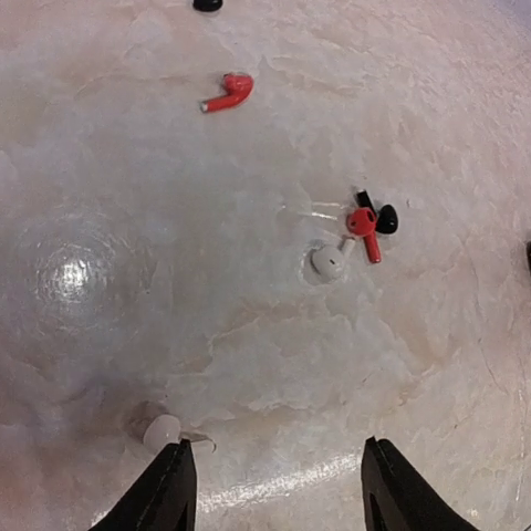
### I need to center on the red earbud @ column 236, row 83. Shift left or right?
left

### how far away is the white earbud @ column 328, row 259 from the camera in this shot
around 19.4 centimetres

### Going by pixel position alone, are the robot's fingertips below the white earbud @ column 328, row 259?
yes

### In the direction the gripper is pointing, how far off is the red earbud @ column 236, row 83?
around 15.1 centimetres

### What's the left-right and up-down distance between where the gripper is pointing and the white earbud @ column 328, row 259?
right 2.6 centimetres, up 0.5 centimetres

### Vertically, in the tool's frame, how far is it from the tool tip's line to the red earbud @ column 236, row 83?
up 9.0 centimetres

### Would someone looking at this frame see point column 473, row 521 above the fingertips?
no

